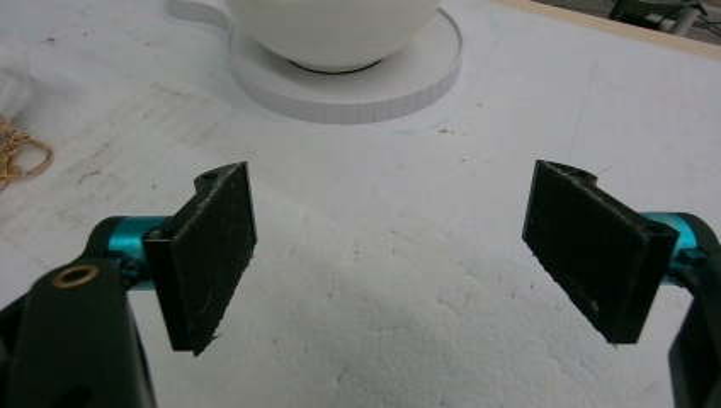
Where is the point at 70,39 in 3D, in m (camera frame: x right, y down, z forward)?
(-0.221, -0.125, 0.281)

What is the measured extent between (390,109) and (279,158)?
0.073 meters

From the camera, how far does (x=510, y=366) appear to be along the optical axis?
139mm

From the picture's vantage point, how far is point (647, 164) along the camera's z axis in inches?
8.10

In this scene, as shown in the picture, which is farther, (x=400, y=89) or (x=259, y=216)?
(x=400, y=89)

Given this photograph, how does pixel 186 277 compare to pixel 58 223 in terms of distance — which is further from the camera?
pixel 58 223

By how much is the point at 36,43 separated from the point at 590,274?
0.379 m

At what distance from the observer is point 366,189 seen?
192mm

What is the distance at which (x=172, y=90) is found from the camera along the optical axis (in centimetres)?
24.2

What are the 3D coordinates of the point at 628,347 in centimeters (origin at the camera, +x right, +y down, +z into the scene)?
(10.5, 5.6, 14.3)

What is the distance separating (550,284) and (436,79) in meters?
0.142

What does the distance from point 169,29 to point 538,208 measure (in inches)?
12.22

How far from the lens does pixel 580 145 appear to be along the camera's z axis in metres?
0.215

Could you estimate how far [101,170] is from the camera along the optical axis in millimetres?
197

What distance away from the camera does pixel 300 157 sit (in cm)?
20.5

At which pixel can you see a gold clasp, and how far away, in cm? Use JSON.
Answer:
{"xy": [21, 157], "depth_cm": 20.3}

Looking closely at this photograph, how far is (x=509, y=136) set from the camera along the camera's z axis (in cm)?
21.8

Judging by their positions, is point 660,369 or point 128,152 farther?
point 128,152
